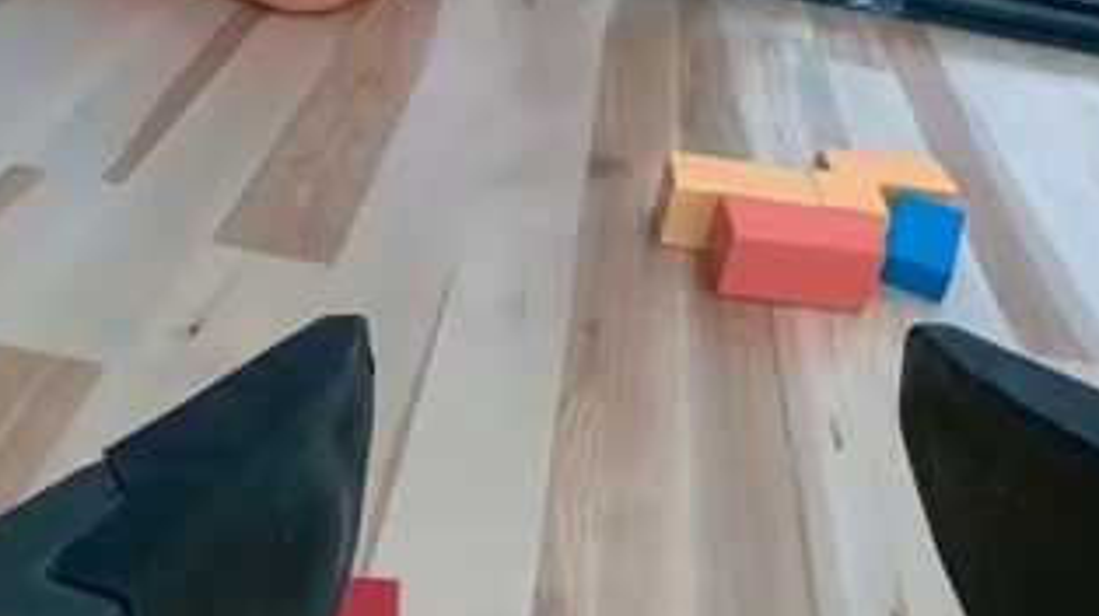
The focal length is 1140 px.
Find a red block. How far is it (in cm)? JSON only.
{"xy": [796, 253], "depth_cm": 43.2}
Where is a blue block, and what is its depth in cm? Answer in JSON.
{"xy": [929, 222], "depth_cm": 48.1}
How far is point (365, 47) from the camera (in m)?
0.588
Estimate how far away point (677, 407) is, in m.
0.380
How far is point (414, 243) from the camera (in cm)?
43.9
